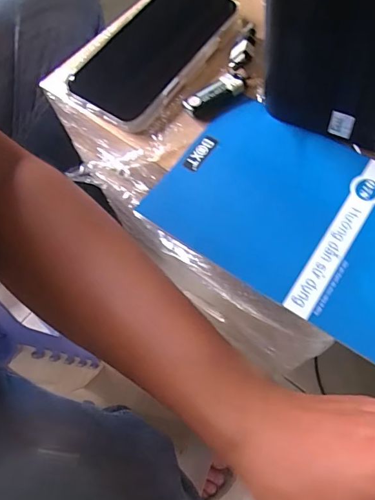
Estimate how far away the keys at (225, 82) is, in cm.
35.7
